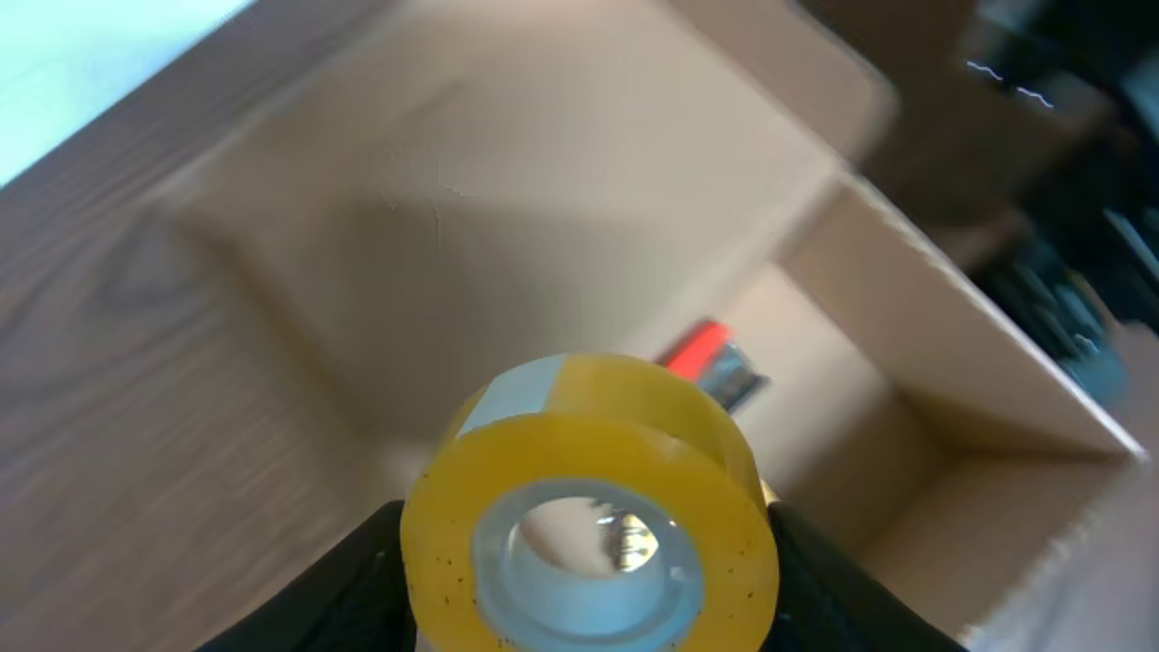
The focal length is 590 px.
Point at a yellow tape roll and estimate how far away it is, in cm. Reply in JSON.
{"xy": [589, 424], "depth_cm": 7.5}
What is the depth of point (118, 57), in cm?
33.6
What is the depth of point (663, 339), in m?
0.217
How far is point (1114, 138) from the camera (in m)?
0.188
